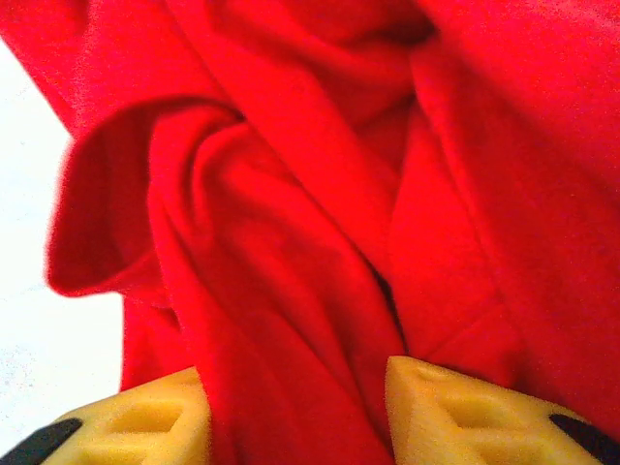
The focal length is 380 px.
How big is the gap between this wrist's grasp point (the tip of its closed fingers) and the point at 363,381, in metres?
0.013

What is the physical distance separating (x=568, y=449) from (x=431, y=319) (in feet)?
0.104

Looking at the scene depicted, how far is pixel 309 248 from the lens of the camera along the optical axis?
0.289ft

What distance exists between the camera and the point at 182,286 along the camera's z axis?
0.267ft

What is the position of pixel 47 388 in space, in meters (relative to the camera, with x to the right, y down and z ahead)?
(-0.171, 0.103, 0.251)

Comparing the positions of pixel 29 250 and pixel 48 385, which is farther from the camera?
pixel 29 250

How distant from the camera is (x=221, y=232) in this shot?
0.087 m

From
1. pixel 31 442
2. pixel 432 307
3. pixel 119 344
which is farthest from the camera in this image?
pixel 119 344

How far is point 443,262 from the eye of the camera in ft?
0.259

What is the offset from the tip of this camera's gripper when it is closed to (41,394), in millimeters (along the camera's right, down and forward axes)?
(-178, 72, 159)

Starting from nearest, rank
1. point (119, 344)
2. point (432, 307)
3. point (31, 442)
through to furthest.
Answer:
point (31, 442) < point (432, 307) < point (119, 344)

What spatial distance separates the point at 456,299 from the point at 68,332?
272 mm

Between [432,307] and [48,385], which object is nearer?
[432,307]

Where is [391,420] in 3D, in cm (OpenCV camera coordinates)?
(2.0, 4.4, 8.8)

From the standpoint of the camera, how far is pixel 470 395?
0.071 m

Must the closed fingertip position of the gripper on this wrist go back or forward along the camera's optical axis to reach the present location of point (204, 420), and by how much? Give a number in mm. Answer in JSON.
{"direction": "back", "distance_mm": 26}

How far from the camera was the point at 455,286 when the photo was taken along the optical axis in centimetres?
7.8

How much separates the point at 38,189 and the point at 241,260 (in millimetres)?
335

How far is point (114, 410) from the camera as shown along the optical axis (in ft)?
0.221

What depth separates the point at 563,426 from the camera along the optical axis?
6.0cm

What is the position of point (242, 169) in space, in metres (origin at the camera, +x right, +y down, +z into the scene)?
(-0.014, -0.015, 0.087)

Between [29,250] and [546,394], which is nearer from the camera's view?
[546,394]

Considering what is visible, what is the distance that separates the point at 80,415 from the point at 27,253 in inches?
12.13

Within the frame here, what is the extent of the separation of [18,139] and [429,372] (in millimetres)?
450

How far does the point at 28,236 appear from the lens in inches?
12.45

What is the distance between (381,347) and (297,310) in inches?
0.86

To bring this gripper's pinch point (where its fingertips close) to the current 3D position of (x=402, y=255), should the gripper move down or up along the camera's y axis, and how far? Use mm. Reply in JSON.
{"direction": "up", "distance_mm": 30}
